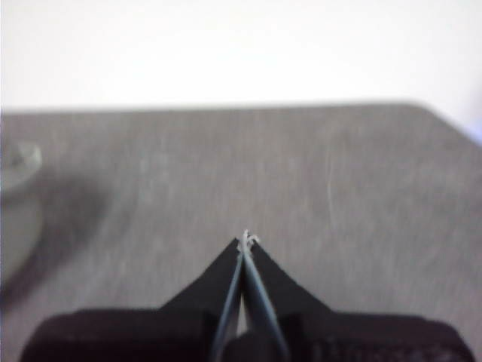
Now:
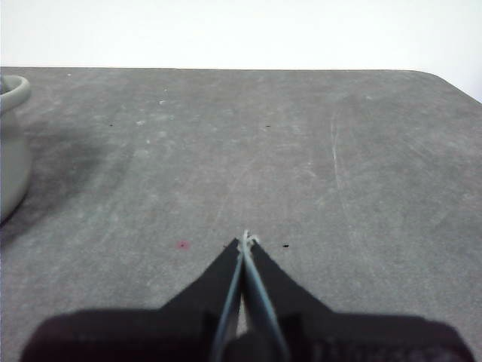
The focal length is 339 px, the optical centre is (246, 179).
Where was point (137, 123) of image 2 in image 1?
[140, 166]
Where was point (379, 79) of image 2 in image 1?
[370, 113]
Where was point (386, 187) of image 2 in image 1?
[379, 224]
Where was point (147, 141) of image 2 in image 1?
[151, 184]
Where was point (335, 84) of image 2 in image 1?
[328, 119]
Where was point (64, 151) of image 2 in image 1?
[72, 197]
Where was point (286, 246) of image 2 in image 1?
hidden
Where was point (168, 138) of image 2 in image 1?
[170, 180]
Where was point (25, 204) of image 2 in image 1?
[37, 255]
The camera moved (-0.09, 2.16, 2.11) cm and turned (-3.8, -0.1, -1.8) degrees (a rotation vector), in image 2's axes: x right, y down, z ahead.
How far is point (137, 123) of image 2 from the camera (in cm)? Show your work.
In image 1: (140, 166)
Lens distortion: small
Without the rotation = (140, 166) rotated by (3.8, 0.1, 1.8) degrees = (141, 140)
Shift in y = 140 - 123 = 17 px
Pixels from centre = 140 - 179 = -39 px
Depth = (focal length * move down - pixels from centre * move ahead) / shift = (339 * 2.16 - (-39) * 2.11) / 17 = (732.24 - (-82.29)) / 17 = 814.53 / 17 = 47.9 cm
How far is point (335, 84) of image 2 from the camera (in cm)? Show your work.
In image 1: (328, 119)
Lens distortion: small
Without the rotation = (328, 119) rotated by (3.8, 0.1, 1.8) degrees = (332, 98)
Shift in y = 98 - 84 = 14 px
Pixels from centre = 98 - 179 = -81 px
Depth = (focal length * move down - pixels from centre * move ahead) / shift = (339 * 2.16 - (-81) * 2.11) / 14 = (732.24 - (-170.91)) / 14 = 903.15 / 14 = 64.5 cm
